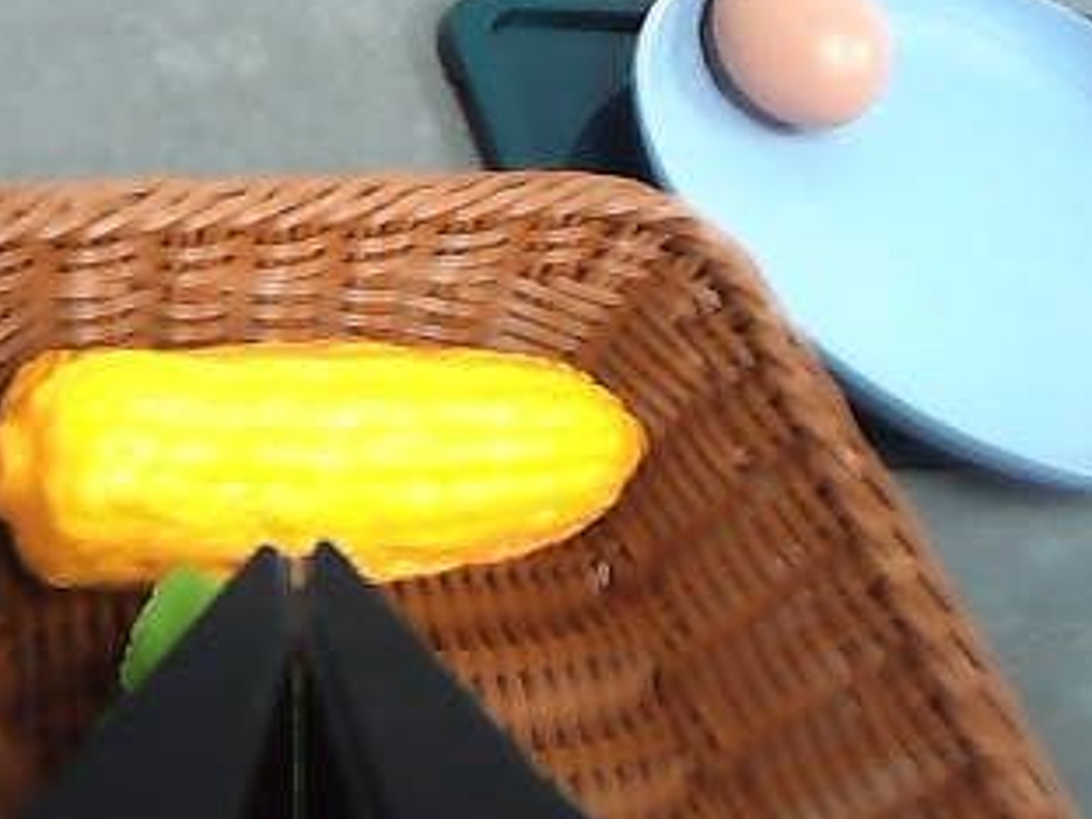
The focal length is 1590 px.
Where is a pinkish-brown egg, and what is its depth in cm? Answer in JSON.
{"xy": [799, 26], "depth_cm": 45.8}
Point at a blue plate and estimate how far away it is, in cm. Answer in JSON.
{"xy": [1048, 264], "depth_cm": 47.2}
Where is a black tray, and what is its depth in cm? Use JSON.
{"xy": [533, 54], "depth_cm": 47.9}
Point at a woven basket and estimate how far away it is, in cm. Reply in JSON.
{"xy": [750, 673], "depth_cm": 31.5}
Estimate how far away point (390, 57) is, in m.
0.463
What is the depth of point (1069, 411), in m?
0.431
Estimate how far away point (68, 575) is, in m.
0.282
